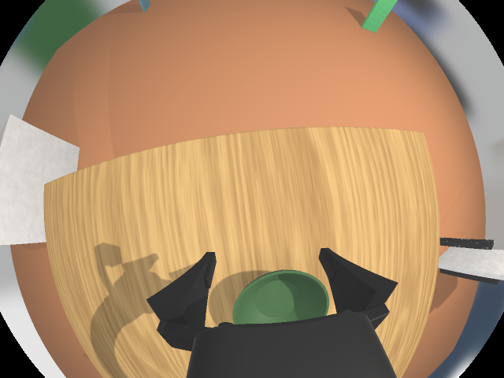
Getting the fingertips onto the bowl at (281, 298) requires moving 2.8 centimeters right, 12.4 centimeters down and 5.8 centimeters forward.
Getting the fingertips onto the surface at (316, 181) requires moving 7.5 centimeters right, 1.0 centimeters up and 12.6 centimeters forward.
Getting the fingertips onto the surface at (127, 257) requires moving 18.5 centimeters left, 8.4 centimeters down and 7.5 centimeters forward.
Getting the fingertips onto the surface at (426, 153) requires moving 36.1 centimeters right, 6.7 centimeters up and 16.1 centimeters forward.
